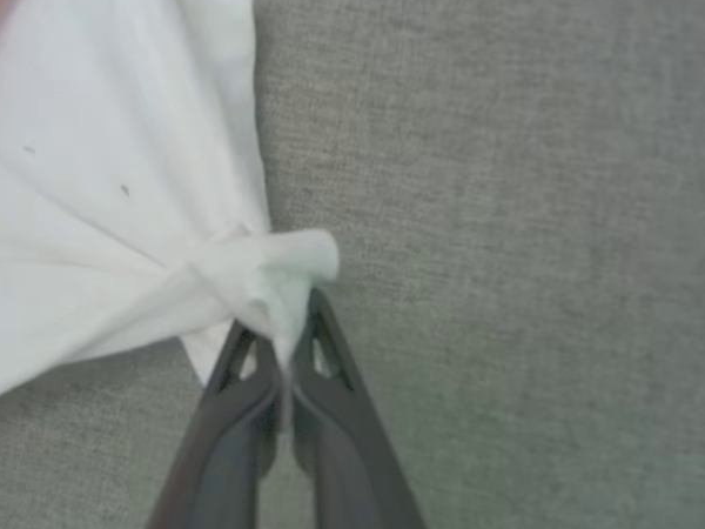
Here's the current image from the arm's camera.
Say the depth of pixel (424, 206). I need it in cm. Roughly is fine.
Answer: 14cm or so.
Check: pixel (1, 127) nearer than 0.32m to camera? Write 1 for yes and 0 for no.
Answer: 1
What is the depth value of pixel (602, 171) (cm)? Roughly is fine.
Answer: The depth is 14cm.
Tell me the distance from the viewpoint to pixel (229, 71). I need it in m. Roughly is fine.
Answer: I'd estimate 0.13m.
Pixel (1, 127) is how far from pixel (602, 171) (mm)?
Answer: Straight line: 142mm.
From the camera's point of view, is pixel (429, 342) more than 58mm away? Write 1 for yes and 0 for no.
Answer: 1
